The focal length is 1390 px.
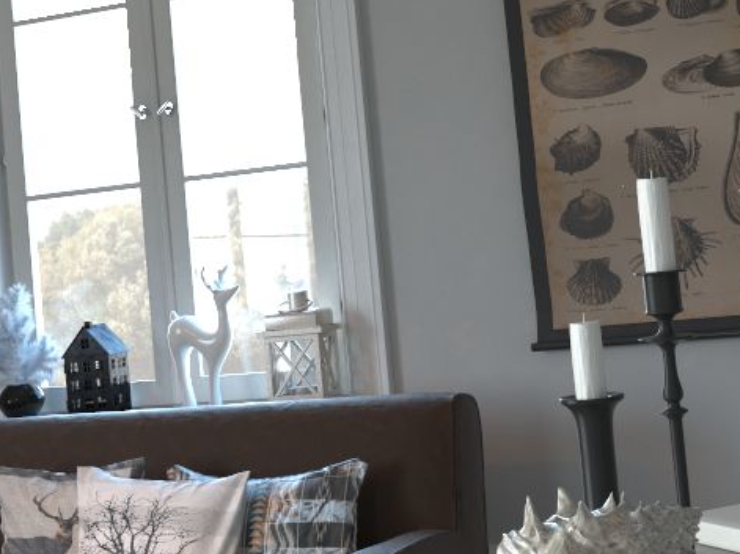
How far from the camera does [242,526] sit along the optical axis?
319cm

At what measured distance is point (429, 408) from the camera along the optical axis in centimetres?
328

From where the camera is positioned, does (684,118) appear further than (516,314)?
No

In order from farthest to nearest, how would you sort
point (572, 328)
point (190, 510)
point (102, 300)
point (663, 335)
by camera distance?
1. point (102, 300)
2. point (190, 510)
3. point (572, 328)
4. point (663, 335)

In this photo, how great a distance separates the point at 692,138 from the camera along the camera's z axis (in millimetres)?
3546

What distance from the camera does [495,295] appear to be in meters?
3.81

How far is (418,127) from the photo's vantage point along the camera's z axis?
388 cm

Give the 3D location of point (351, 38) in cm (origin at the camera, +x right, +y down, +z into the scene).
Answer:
(-5, -68, 392)

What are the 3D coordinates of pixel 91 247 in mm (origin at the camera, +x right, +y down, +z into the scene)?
(-858, -95, 4369)

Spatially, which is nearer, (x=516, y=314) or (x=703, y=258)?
(x=703, y=258)

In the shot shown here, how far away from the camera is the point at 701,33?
11.6 feet

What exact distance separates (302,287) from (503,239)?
648 millimetres

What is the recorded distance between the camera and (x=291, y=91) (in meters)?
4.08

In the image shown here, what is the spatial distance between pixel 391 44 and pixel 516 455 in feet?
3.92

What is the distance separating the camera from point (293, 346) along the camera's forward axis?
3.88 metres

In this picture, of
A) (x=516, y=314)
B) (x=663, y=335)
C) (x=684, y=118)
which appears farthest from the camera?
(x=516, y=314)

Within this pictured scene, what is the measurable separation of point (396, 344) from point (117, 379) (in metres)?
0.87

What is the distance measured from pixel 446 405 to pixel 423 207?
789mm

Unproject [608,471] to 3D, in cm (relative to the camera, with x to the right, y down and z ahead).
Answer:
(22, 18, 128)

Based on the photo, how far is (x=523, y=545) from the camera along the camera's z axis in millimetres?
871

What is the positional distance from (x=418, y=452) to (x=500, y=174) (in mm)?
907

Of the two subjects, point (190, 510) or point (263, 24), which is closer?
point (190, 510)

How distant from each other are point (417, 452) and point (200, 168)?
1357mm
